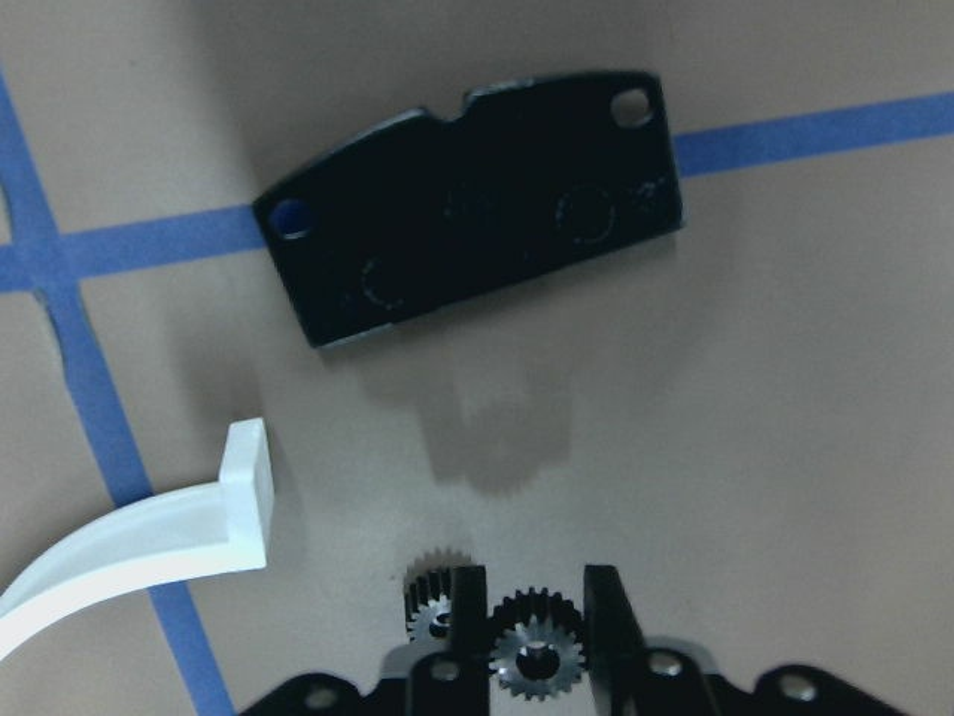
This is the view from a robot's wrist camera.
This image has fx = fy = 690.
Prompt: up or down, end-effector frame, gripper line to the small black gear seen at (538,663), how far
[centimeters]
Response: 0.8 centimeters down

Prompt: What's the depth to the small black gear seen at (538,663)?
a. 7.5 centimeters
b. 15.1 centimeters
Response: b

